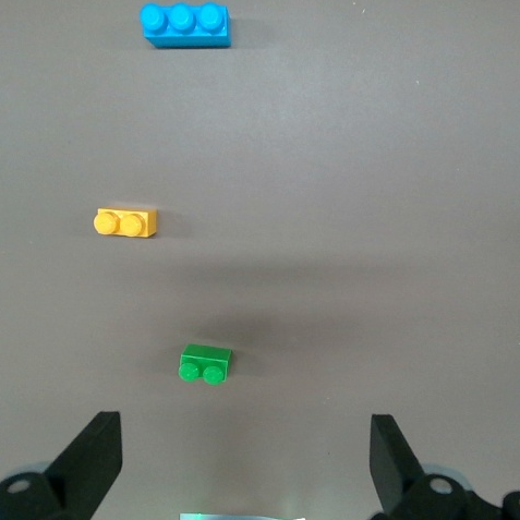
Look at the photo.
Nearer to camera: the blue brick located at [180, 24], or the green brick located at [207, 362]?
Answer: blue brick
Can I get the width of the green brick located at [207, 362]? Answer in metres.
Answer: 0.043
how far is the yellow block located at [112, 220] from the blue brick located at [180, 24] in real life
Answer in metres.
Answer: 0.232
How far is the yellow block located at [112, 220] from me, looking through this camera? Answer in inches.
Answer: 19.9
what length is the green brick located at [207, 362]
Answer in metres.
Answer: 0.063
